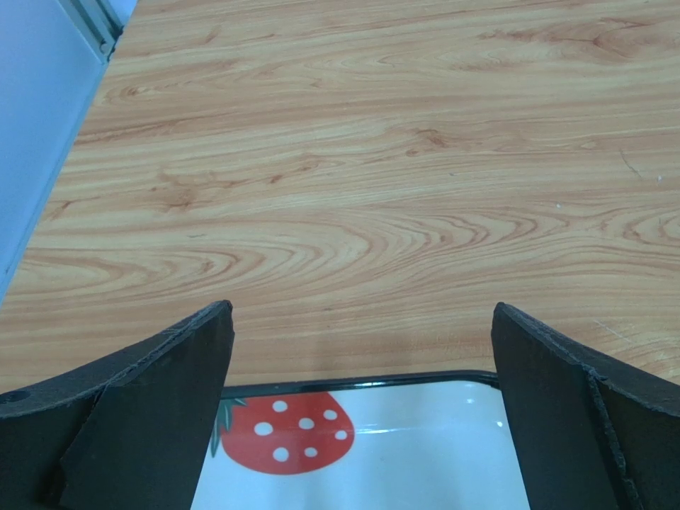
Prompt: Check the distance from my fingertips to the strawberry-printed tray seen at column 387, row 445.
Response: approx. 0.099 metres

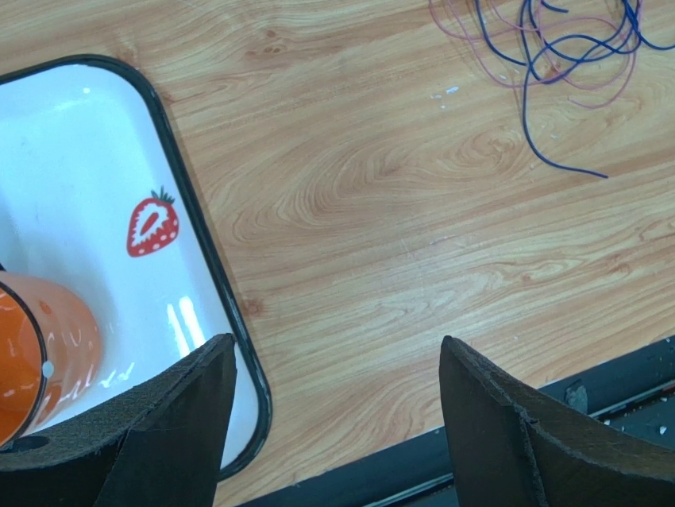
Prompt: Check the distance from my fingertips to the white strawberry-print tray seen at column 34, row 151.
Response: approx. 0.263 metres

